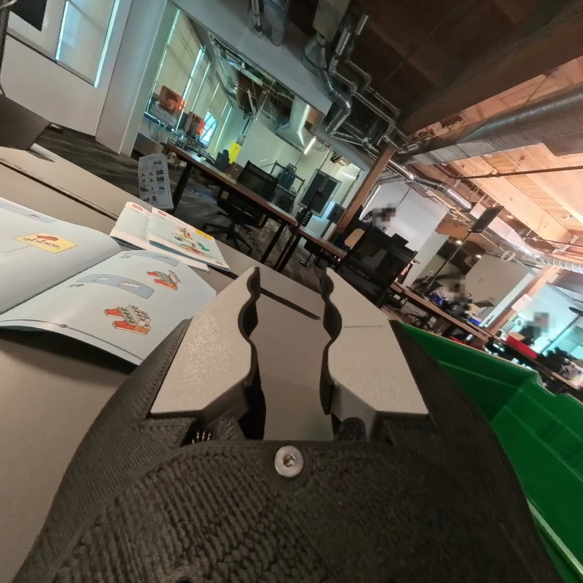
Q: As seen in the photo, which lies farther from the camera: the spot at pixel <566, 502> or the grey bench located at <47, 410>?
A: spot at pixel <566, 502>
Q: If I'm looking through this camera, how far away is the spot at pixel <167, 186> (inches)? A rough figure will do.
A: 81
Q: Which is farther from the spot the photo was taken from, the spot at pixel <27, 349> or the spot at pixel <489, 117>?
A: spot at pixel <489, 117>
Q: how far away is the spot at pixel <249, 7> from the grey bench located at <47, 410>
[inches] A rough figure will do.
A: 227
Q: The spot at pixel <249, 7> and the spot at pixel <577, 535>: which of them is farther from the lens?
A: spot at pixel <249, 7>
Q: Give the depth of the spot at pixel <381, 358> relative to the camera. [inches] A rough figure will do.
A: 3
